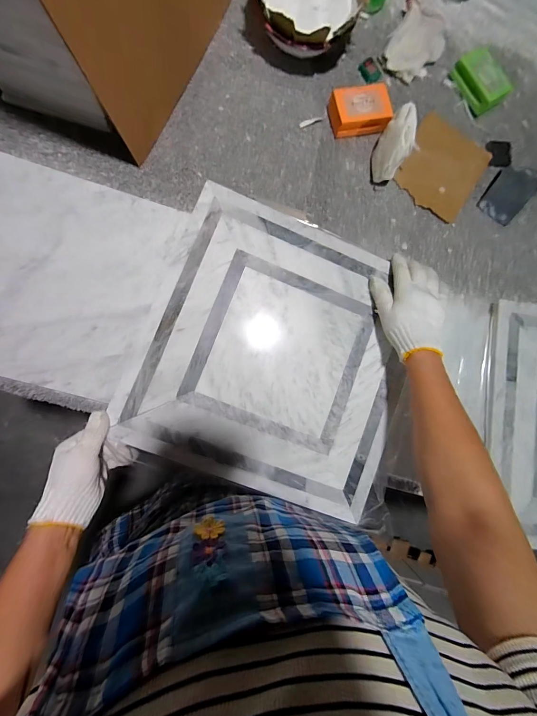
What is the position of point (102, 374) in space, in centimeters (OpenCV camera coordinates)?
(-23.5, 2.4, 42.3)

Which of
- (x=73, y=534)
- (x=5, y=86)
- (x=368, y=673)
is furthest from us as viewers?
(x=5, y=86)

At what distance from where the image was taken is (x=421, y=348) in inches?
15.77

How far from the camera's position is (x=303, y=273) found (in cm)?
46.0

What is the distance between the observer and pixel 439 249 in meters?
0.523

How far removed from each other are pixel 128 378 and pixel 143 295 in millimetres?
120

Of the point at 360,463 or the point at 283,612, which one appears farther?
the point at 360,463

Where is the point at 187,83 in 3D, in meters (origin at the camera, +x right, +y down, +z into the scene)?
(-0.130, -0.439, 0.480)

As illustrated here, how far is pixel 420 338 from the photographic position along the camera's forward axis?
0.407m

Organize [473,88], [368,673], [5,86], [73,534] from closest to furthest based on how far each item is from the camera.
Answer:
[368,673]
[73,534]
[5,86]
[473,88]

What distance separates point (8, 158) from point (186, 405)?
17.03 inches

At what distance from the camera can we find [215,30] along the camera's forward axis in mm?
490

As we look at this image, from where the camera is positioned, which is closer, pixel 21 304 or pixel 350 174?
pixel 21 304

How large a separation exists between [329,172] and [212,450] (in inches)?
19.07

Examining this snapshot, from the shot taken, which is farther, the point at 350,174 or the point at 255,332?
the point at 350,174

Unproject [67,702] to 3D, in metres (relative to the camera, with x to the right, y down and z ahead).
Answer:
(-0.105, 0.180, 0.157)

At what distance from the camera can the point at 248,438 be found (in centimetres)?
43.8

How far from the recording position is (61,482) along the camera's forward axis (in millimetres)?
358

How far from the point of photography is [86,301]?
1.403 ft

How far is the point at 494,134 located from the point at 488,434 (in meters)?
0.547

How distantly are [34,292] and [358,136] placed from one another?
1.872ft

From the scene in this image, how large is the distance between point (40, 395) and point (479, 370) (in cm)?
68.4

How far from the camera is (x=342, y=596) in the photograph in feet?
0.649
